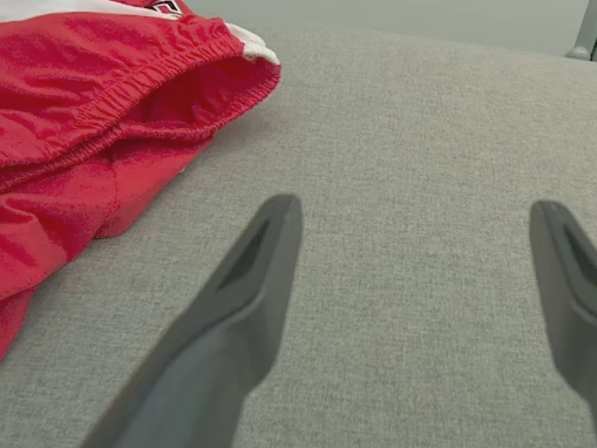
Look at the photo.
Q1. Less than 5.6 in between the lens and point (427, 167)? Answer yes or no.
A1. no

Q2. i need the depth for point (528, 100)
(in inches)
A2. Around 15.5 in.

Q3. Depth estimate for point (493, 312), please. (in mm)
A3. About 250 mm.

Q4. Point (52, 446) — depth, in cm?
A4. Its depth is about 21.8 cm.

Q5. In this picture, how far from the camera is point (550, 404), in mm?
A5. 221 mm or so.

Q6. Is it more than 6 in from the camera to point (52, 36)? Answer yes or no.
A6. yes

